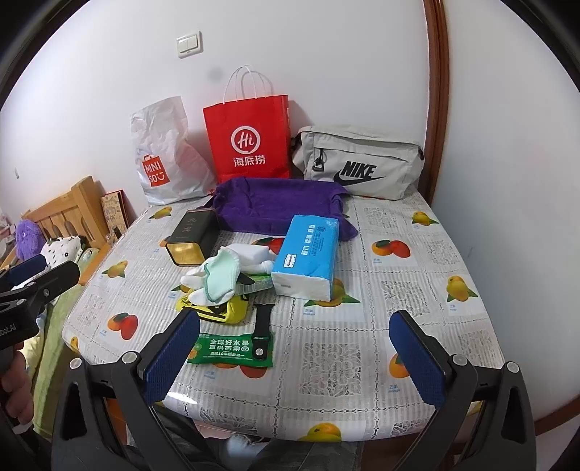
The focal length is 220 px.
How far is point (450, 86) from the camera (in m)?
0.45
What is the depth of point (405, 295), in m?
0.34
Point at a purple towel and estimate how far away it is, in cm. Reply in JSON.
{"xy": [279, 207], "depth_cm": 56.4}
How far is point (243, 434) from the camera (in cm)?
20.8
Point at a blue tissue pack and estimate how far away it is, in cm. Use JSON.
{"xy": [308, 254], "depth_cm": 34.5}
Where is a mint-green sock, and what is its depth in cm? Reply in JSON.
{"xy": [220, 279], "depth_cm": 30.6}
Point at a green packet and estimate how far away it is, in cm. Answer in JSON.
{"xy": [228, 348], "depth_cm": 28.5}
